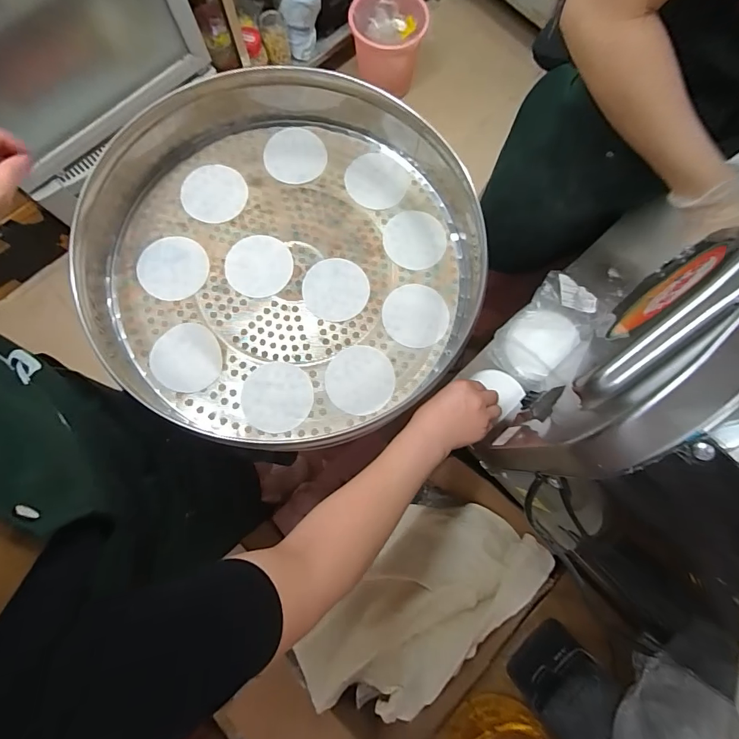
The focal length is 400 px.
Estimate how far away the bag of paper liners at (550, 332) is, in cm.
57.6
